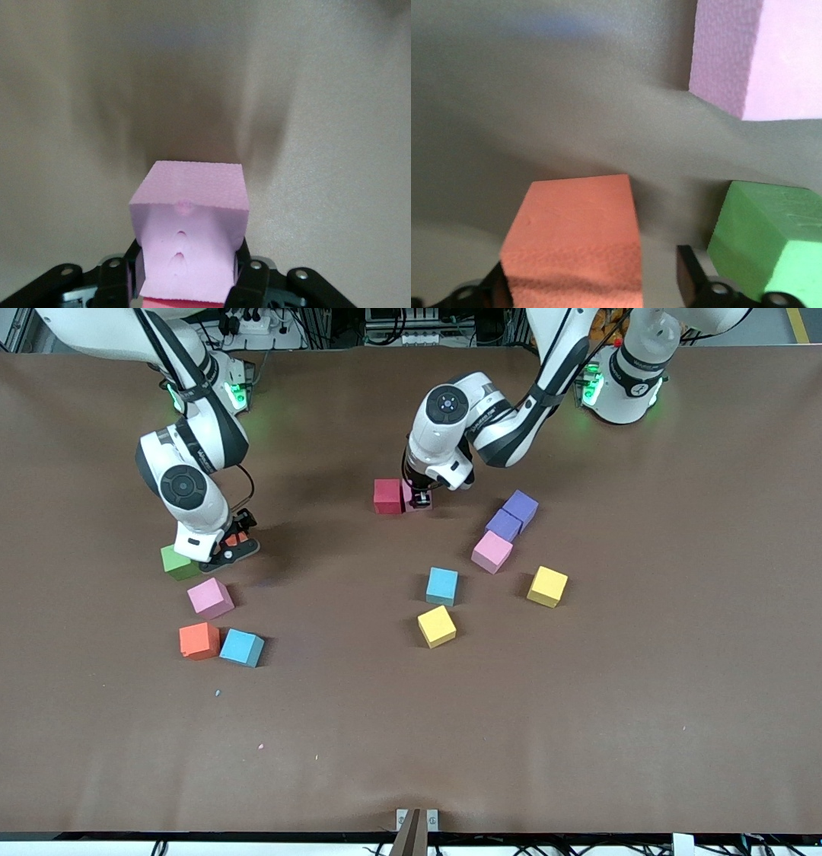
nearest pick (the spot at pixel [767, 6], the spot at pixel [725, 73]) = spot at pixel [767, 6]
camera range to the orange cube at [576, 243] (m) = 0.114
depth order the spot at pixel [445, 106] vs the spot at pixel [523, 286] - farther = spot at pixel [445, 106]
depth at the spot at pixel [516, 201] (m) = 0.172
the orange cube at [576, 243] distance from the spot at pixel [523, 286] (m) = 0.031
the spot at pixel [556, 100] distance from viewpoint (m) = 0.151
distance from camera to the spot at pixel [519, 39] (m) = 0.138
